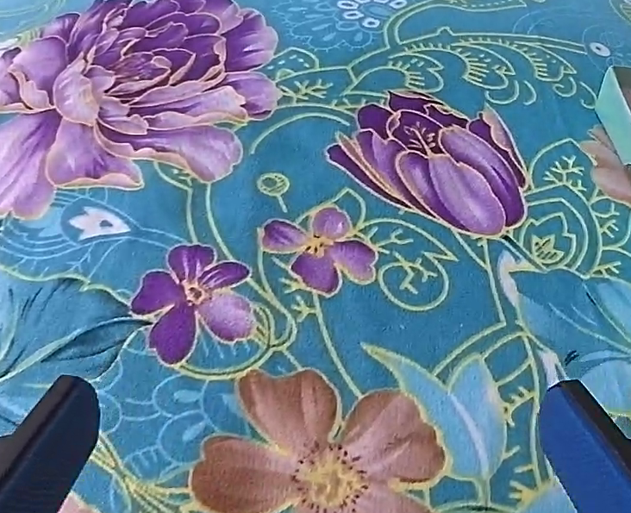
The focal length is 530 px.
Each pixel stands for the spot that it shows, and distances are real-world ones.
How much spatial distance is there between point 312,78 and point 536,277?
0.511 feet

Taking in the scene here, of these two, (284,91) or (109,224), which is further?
(284,91)

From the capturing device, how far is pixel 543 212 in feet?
0.721

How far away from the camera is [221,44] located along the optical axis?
0.295m

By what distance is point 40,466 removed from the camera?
0.081 metres

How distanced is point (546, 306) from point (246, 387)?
11.5cm

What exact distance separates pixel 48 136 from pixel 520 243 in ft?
0.768

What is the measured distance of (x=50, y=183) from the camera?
0.227 meters

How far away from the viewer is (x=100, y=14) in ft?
1.065

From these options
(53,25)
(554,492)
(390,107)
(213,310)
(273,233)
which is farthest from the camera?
(53,25)

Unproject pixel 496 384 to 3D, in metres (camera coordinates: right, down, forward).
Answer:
(0.061, 0.044, 0.170)

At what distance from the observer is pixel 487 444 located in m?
0.156

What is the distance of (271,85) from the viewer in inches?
10.51

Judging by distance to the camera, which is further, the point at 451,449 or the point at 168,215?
the point at 168,215

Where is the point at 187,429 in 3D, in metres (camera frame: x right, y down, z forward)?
(-0.040, 0.055, 0.159)

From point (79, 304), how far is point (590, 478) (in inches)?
6.88

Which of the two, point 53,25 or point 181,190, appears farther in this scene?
point 53,25

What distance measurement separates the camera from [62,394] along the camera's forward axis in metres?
0.097

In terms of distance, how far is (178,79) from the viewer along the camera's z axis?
0.275 meters

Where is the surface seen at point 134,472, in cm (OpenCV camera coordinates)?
(-5.6, 6.8, 14.9)

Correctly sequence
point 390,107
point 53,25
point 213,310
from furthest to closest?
point 53,25 → point 390,107 → point 213,310

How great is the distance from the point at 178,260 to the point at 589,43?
294 millimetres

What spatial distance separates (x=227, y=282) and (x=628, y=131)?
0.199 m
